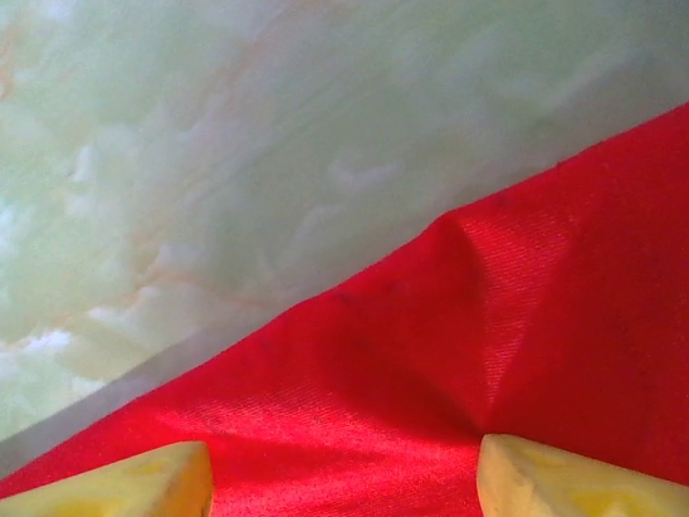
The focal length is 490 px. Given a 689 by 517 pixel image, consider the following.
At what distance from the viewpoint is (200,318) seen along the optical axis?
0.11 metres

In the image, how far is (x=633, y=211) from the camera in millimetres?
80

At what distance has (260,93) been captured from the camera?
0.10m

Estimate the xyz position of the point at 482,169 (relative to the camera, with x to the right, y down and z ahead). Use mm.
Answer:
(24, -16, 87)

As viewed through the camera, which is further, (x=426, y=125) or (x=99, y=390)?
(x=99, y=390)

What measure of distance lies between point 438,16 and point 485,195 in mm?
32

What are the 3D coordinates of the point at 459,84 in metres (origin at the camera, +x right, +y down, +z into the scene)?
(0.020, -0.030, 0.086)

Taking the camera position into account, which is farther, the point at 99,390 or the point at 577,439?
the point at 99,390

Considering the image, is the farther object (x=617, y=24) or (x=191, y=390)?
(x=191, y=390)

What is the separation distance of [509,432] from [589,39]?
69 millimetres

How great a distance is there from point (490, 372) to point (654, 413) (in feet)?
0.09

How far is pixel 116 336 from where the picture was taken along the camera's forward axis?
0.12 metres

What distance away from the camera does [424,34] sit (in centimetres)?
8.6

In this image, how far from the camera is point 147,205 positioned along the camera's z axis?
10.7cm

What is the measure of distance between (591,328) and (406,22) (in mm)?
62

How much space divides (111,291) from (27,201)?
3.1 centimetres

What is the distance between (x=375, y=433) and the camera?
0.09 meters

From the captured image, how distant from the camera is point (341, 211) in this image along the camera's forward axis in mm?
95

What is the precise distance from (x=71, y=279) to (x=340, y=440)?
0.247 ft

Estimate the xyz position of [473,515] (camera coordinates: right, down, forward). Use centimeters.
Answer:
(2.5, 5.1, 9.5)

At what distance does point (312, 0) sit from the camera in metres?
0.09
